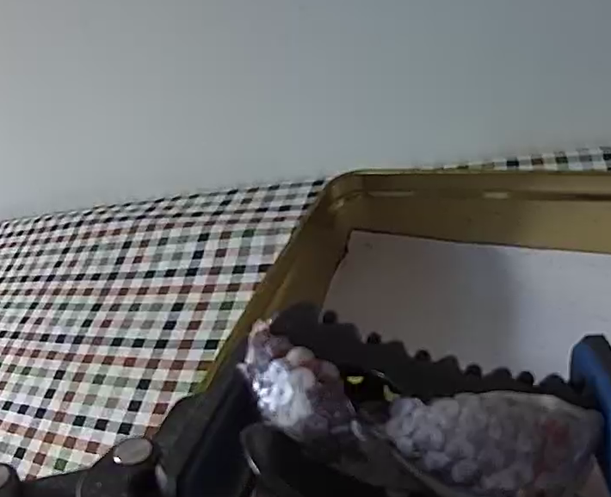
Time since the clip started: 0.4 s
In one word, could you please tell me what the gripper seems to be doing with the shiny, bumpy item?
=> Grasping
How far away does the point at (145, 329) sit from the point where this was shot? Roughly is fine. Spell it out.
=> Twenty-six centimetres.
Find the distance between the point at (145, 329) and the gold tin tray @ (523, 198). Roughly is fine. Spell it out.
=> Nineteen centimetres.
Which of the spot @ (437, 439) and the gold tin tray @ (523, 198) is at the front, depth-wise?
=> The spot @ (437, 439).
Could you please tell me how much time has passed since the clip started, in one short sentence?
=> It has been 0.4 seconds since the clip started.
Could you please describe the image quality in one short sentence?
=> The image is somewhat soft and grainy, with fairly dim lighting.
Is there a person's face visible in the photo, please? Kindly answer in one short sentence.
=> No, there is no face visible in the photo.
